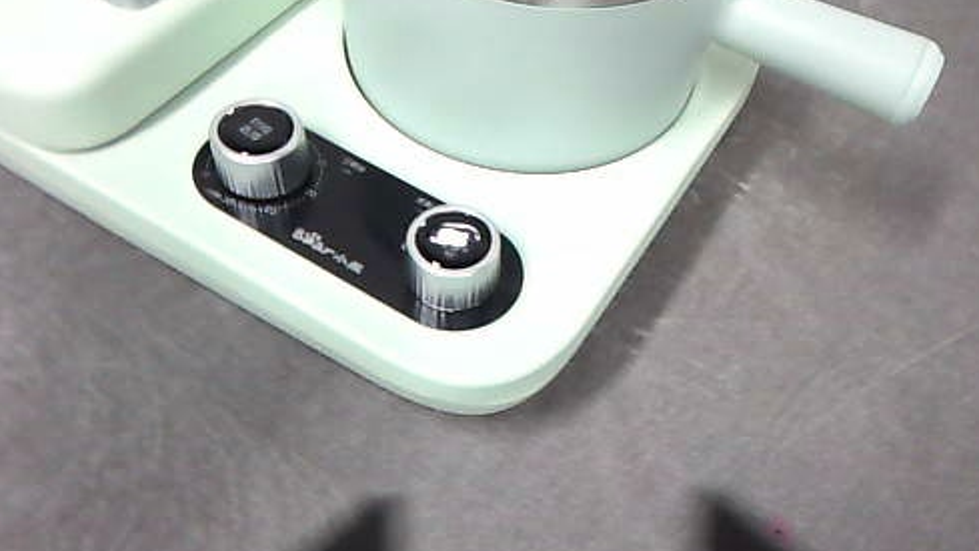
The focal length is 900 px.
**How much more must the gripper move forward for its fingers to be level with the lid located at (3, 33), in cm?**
Estimated 23.5 centimeters.

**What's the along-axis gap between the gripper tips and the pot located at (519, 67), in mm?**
219 millimeters ahead.

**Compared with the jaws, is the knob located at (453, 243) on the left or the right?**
Left for the knob located at (453, 243).

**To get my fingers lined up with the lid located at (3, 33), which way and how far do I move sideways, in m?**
Approximately 0.194 meters to the left.

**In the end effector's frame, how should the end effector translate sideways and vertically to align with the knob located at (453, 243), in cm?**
You'd move 3.2 centimeters to the left and 2.1 centimeters down.

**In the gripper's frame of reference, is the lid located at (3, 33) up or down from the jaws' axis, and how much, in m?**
The up/down move of the end effector in its own frame that lines it up with the lid located at (3, 33) is 0.046 meters up.

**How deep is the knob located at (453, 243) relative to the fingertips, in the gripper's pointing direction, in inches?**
Approx. 7.7 inches.

